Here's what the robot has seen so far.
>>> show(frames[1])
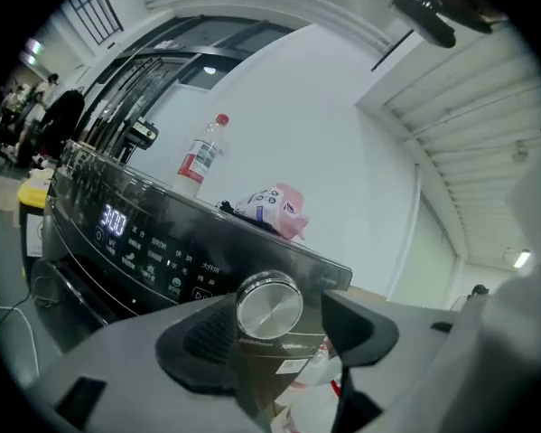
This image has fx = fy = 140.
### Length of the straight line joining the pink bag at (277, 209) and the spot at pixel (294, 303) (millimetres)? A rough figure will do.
283 mm

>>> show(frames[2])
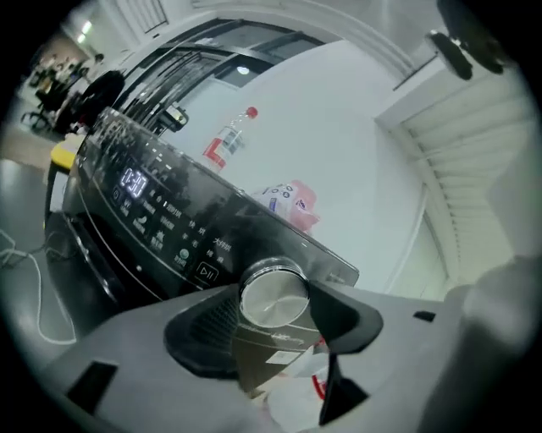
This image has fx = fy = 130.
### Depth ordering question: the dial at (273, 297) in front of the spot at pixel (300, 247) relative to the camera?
yes

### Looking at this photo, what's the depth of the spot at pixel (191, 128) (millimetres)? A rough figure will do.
797 mm

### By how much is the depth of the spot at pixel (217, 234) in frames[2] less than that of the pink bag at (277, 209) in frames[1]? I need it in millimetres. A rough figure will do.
271 mm

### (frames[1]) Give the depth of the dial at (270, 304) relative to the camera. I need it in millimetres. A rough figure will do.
104 mm

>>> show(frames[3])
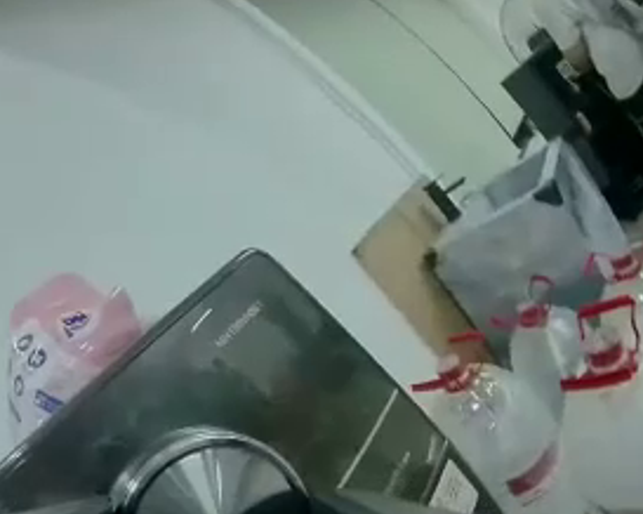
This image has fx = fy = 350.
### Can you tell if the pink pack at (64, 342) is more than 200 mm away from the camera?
yes

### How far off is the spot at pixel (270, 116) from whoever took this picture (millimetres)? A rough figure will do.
1337 mm

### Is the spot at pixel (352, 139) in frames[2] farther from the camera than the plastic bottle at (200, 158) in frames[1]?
yes

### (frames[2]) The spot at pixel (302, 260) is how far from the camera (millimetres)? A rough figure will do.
119 mm

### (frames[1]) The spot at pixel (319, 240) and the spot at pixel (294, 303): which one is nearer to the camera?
the spot at pixel (294, 303)

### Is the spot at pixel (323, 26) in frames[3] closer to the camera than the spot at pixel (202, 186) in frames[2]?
no

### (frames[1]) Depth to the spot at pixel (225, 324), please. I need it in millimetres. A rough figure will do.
69 mm

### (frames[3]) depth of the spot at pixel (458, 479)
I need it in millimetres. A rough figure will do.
159 mm

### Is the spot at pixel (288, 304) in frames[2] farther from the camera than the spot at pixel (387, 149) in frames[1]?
no

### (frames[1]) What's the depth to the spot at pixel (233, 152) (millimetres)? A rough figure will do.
882 mm

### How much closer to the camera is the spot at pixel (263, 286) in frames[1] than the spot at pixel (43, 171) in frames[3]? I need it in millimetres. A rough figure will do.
696 mm

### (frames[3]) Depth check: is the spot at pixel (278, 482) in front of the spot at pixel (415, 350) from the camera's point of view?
yes

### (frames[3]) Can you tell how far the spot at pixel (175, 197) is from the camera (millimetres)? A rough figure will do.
989 mm

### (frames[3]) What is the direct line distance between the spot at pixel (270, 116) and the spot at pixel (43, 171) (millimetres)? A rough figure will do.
830 mm

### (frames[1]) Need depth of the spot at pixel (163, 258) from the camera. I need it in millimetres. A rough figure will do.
101 mm

